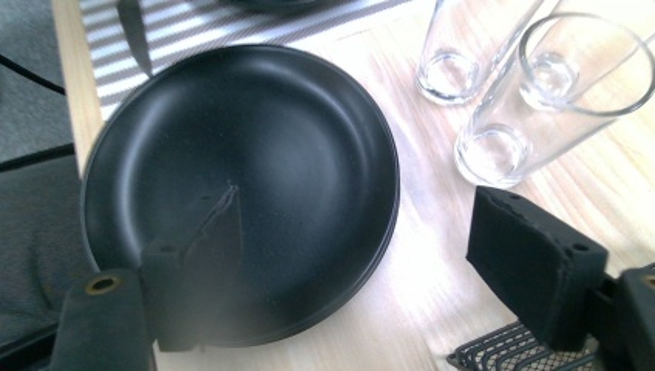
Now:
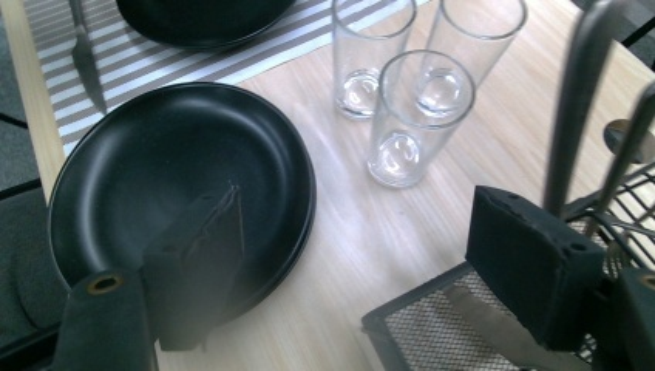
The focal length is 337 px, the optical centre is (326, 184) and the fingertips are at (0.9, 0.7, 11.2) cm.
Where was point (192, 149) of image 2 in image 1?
[250, 122]
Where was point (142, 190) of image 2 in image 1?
[190, 166]
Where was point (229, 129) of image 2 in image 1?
[296, 102]
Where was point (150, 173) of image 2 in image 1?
[200, 147]
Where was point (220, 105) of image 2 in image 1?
[286, 73]
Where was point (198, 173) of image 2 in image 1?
[256, 152]
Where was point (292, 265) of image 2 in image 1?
[371, 271]
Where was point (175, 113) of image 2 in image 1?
[233, 79]
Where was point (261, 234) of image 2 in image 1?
[330, 229]
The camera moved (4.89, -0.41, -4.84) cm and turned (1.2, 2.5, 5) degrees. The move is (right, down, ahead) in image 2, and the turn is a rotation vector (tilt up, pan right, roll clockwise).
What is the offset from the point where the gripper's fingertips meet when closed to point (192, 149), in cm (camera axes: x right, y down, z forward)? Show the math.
In image 1: (250, 122)
Lens distortion: small
With the camera's turn undone = (250, 122) rotated by (-1.2, -2.5, -5) degrees = (230, 136)
Shift in x = 230 − 192 = 38 px
Pixels from centre = 230 − 326 = -96 px
Depth = (focal length × move right − pixels from centre × move ahead) ÷ shift = (337 × 4.89 − (-96) × (-4.84)) ÷ 38 = (1647.93 − 464.64) ÷ 38 = 1183.29 ÷ 38 = 31.1 cm
Right of the camera ≈ -12.5 cm
Down from the camera ≈ -3.3 cm
Offset = (right, down, depth) − fingertips = (-12.5, -3.3, 31.1) − (0.9, 0.7, 11.2) = (-13.4, -4.0, 19.9) cm
Is that point where the fingertips would close? no
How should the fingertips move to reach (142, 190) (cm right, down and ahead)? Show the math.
In image 1: (190, 166)
Lens distortion: small
With the camera's turn undone = (190, 166) rotated by (-1.2, -2.5, -5) degrees = (172, 186)
Shift in x = 172 − 142 = 30 px
Pixels from centre = 172 − 326 = -154 px
Depth = (focal length × move right − pixels from centre × move ahead) ÷ shift = (337 × 4.89 − (-154) × (-4.84)) ÷ 30 = (1647.93 − 745.36) ÷ 30 = 902.57 ÷ 30 = 30.1 cm
Right of the camera = (x − centre x) × depth ÷ focal length = (142 − 326) × 30.1 ÷ 337 = -16.4 cm
Down from the camera = (y − centre y) × depth ÷ focal length = (190 − 184) × 30.1 ÷ 337 = 0.5 cm
Offset = (right, down, depth) − fingertips = (-16.4, 0.5, 30.1) − (0.9, 0.7, 11.2) = (-17.3, -0.2, 18.9) cm
Is that point where the fingertips would close? no
